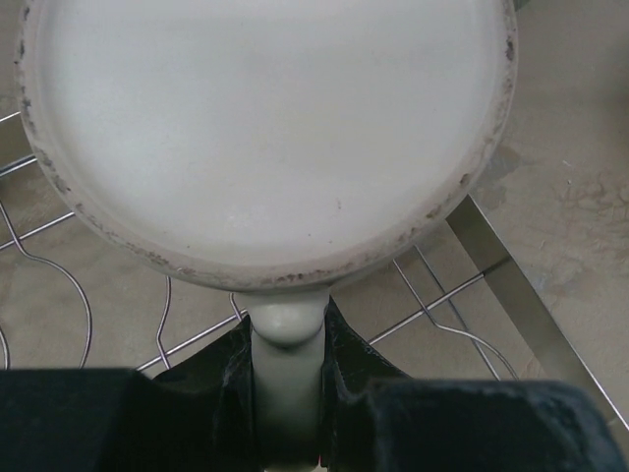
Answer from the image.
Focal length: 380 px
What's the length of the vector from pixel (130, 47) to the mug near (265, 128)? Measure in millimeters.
33 millimeters

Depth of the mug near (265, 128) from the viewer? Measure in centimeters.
7.5 centimeters

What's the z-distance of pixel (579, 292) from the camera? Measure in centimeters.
22.8 centimeters

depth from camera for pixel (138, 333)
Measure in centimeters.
21.8 centimeters

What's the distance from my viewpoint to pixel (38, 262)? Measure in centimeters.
22.6 centimeters

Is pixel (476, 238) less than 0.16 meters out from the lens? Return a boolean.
false

